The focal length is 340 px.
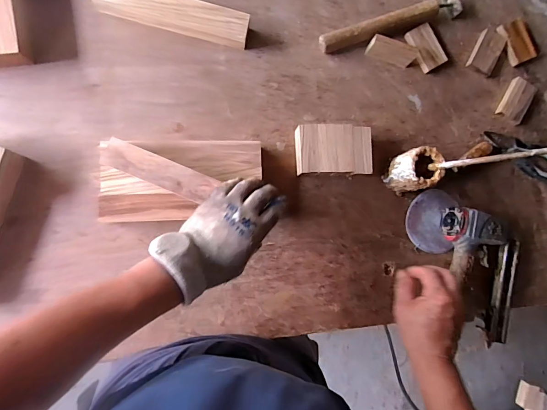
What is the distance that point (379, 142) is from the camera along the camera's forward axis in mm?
633

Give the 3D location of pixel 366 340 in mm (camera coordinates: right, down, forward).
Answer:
(375, 548, 1391)

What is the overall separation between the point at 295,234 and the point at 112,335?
33.8 cm

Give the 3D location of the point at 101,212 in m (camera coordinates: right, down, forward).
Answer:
(-0.267, 0.011, 0.533)

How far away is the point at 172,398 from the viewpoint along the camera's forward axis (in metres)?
0.264

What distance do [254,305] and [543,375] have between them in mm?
1458

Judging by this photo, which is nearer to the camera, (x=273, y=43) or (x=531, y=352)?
(x=273, y=43)

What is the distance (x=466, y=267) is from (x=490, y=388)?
44.41 inches

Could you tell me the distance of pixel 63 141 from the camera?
57.6 centimetres

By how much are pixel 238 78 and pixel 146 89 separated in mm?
159

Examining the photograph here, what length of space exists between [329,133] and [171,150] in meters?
0.260

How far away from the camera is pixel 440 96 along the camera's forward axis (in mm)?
651

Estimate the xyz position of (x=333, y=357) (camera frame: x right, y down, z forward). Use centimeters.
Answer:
(23.7, 60.6, 136.4)

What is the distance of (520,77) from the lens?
2.170ft

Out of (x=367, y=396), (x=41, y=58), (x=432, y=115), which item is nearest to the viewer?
(x=41, y=58)

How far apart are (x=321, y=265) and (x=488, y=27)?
0.560 metres

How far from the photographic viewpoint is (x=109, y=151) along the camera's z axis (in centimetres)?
49.6

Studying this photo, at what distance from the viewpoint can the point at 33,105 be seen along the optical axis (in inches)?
22.46

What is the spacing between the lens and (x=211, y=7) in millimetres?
548

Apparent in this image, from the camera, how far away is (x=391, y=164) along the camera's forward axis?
0.607 meters

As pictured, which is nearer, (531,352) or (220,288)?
(220,288)

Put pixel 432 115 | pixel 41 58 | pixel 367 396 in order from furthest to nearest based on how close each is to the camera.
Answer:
pixel 367 396
pixel 432 115
pixel 41 58

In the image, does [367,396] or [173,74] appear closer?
[173,74]
